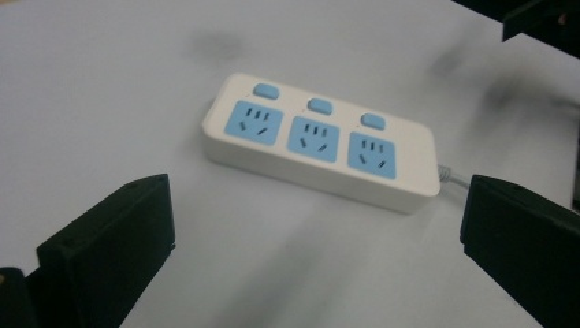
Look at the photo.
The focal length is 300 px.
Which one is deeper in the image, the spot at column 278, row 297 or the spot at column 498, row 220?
spot at column 278, row 297
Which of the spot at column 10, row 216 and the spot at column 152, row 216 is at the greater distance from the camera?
spot at column 10, row 216
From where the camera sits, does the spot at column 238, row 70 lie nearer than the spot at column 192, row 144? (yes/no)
no
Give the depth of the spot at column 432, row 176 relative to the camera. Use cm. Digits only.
20.4
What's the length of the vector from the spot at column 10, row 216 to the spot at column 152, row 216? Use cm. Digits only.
15.5
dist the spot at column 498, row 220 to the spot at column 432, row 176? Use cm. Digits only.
13.6
